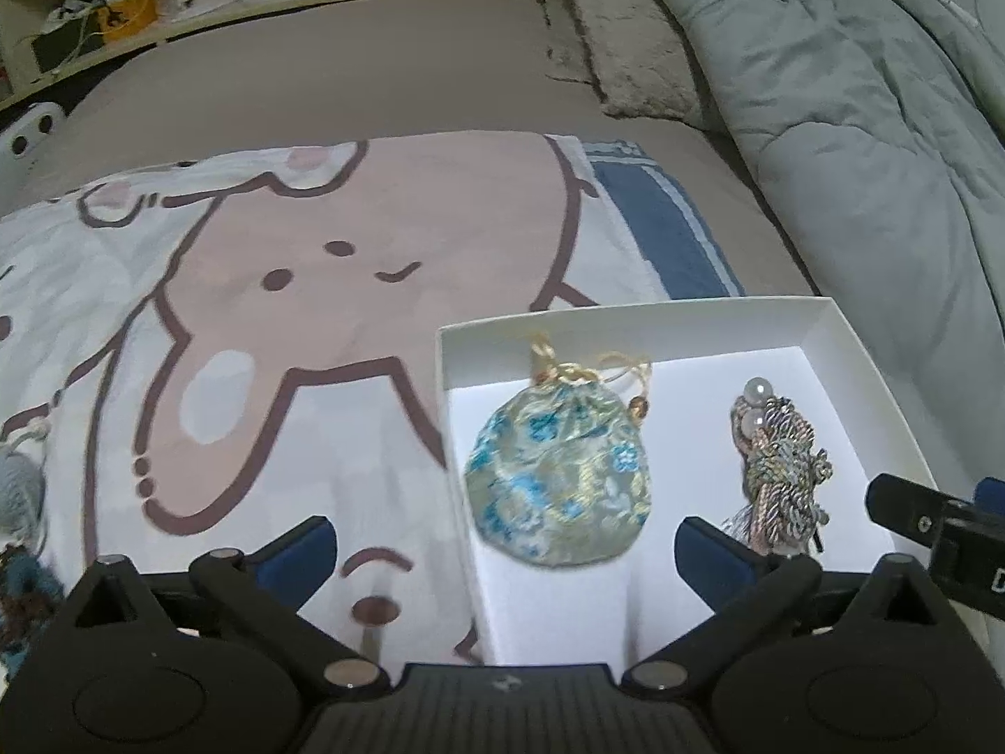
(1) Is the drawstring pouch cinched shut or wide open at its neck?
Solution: Cinched shut
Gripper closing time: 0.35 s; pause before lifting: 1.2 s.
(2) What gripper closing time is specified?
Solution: 0.35 s
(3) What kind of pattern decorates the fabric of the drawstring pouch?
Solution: A blue floral pattern
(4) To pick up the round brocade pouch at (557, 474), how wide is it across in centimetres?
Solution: 8.7 cm
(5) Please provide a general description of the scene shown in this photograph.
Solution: A black gripper with two fingers is positioned above a soft surface covered by a cloth with a cartoon animal print. A shallow white box on the cloth holds a small drawstring pouch and a bundle of twisted cords with pearl-like beads. Grey padded bedding lies along the right side.
